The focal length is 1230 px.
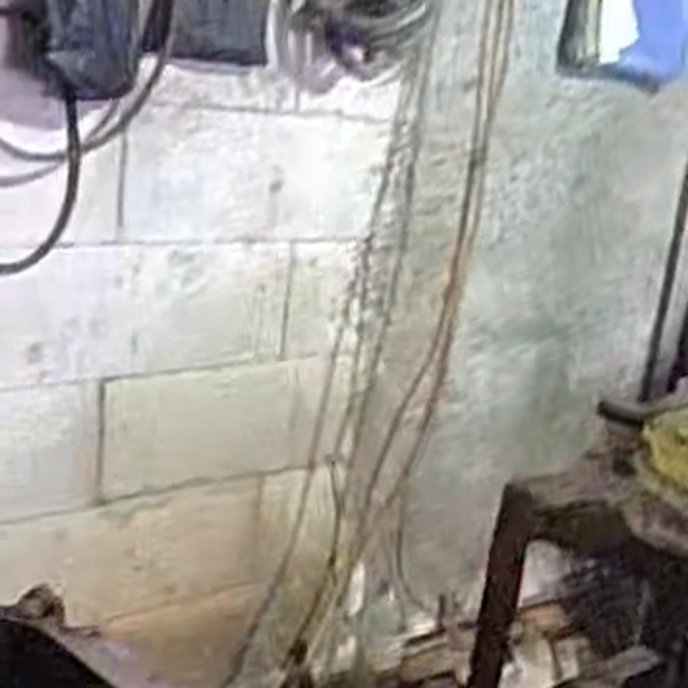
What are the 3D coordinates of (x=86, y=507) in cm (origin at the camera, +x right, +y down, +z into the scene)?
(-39.2, 24.8, 184.8)

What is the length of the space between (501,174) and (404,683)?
915 mm

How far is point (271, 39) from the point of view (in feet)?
6.04

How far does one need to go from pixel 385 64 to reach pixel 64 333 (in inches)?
26.53

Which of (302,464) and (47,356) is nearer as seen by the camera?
(47,356)

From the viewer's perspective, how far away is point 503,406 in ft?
8.64

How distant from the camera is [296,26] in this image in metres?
1.86

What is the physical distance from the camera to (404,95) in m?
2.03

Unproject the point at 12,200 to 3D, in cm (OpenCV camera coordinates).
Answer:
(-44.1, -19.1, 163.9)

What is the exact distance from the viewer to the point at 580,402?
2655 mm

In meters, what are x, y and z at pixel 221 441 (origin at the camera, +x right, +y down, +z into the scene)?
(-0.200, 0.159, 1.991)

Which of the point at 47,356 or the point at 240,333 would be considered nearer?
the point at 47,356

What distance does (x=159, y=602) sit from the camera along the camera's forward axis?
6.692 ft

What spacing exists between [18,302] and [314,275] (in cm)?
55.0

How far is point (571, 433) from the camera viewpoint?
8.832 feet

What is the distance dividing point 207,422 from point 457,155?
617 millimetres

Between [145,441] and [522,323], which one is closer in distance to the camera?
[145,441]

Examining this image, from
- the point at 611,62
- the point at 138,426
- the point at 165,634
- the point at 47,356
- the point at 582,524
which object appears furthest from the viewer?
the point at 611,62

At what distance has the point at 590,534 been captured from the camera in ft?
4.65

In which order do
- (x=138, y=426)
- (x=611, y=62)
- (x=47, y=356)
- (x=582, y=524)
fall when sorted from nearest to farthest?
1. (x=582, y=524)
2. (x=47, y=356)
3. (x=138, y=426)
4. (x=611, y=62)

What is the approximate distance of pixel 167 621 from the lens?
2060mm

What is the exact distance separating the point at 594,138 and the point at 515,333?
0.41m

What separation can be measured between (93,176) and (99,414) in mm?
349
